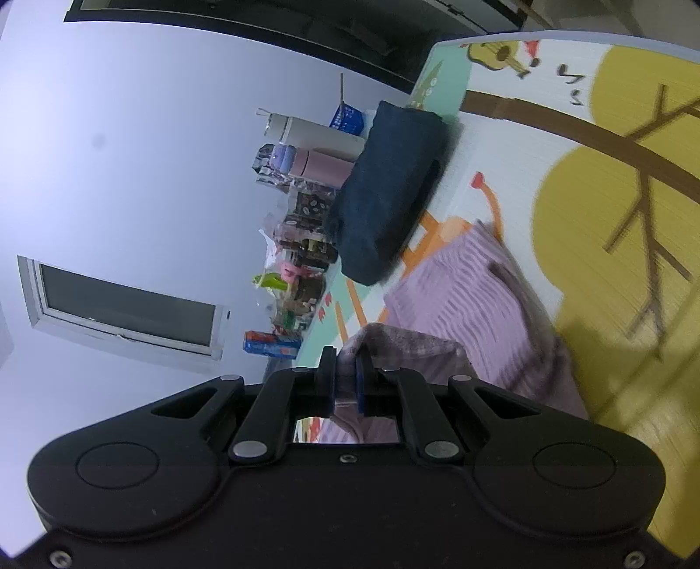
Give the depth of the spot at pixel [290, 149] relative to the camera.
74.5cm

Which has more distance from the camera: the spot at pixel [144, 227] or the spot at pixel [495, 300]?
the spot at pixel [144, 227]

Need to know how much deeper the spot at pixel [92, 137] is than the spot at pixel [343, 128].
21.8cm

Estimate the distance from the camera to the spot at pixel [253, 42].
101.3cm

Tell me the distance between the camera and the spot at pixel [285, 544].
3.5cm

